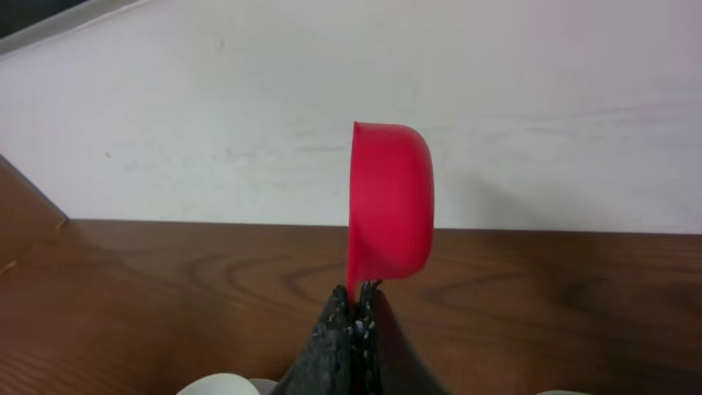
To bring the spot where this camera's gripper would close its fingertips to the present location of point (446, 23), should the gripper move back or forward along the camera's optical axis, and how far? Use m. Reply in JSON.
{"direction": "forward", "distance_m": 0.223}

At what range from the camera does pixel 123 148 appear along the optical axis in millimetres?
605

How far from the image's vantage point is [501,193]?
0.417 metres

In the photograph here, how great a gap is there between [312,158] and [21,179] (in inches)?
30.52

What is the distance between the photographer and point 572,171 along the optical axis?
0.371 metres

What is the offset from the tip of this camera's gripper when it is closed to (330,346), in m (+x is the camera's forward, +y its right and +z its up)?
(-0.024, -0.003, 0.005)

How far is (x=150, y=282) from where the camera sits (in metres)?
0.593

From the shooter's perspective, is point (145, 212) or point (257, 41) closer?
point (257, 41)

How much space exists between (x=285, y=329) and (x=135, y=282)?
33.4cm

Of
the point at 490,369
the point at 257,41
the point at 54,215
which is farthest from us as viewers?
the point at 54,215

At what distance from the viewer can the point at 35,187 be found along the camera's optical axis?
82.7 cm

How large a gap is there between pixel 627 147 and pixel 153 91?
0.569m

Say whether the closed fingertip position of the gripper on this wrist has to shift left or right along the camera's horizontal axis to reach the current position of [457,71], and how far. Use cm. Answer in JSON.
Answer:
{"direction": "right", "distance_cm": 10.7}

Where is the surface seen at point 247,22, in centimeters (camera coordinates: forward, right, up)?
(37.8, -10.7, 18.5)

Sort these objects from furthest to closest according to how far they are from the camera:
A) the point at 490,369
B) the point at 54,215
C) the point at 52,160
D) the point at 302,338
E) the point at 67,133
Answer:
the point at 54,215 > the point at 52,160 > the point at 67,133 > the point at 302,338 > the point at 490,369

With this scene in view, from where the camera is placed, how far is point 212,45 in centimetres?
41.1

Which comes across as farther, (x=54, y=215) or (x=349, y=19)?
(x=54, y=215)

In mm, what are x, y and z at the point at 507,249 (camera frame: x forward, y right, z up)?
(426, 192, -65)

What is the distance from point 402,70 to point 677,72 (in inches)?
8.91

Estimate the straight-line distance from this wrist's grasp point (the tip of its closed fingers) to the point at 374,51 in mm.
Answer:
317

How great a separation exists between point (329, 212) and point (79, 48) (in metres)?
0.415

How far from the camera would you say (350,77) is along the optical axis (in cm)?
38.1

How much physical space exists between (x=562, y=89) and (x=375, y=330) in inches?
13.32

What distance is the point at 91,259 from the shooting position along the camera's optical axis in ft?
2.332

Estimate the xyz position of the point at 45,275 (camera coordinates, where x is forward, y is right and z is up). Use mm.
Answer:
(717, -615, -164)

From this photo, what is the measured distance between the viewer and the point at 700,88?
0.290 m

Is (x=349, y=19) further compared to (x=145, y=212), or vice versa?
(x=145, y=212)
